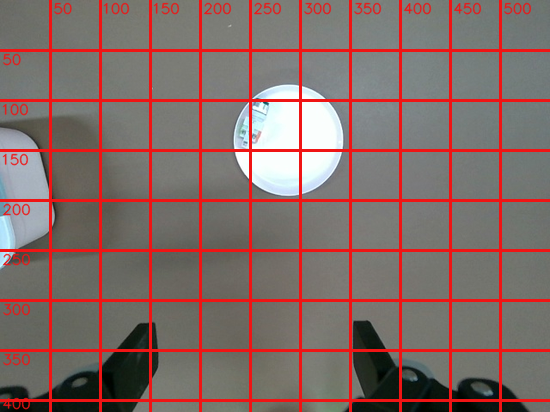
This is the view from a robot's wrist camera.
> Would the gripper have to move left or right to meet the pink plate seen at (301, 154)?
right
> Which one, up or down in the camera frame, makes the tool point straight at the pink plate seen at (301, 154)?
up
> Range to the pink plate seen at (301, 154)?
58.1 cm
